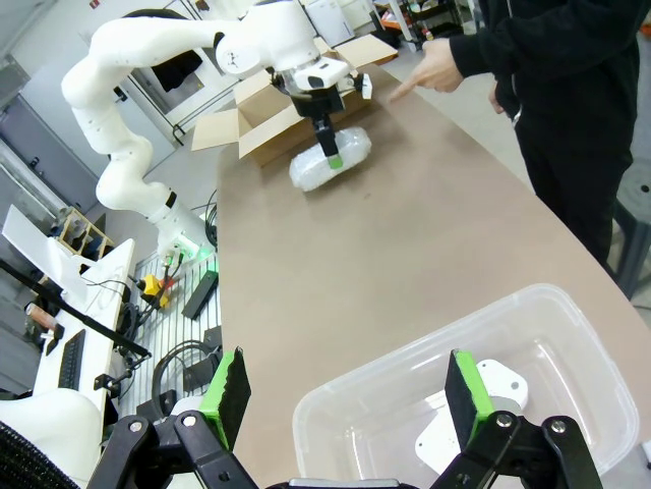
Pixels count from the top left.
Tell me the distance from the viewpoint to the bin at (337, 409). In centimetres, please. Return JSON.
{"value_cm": 41.3}
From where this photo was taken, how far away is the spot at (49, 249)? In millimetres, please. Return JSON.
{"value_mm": 1150}
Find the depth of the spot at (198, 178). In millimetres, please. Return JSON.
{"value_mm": 3142}
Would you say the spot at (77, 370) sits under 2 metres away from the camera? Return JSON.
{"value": true}
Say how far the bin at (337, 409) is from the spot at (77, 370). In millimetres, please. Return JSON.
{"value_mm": 1022}
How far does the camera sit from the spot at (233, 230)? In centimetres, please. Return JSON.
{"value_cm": 85.0}
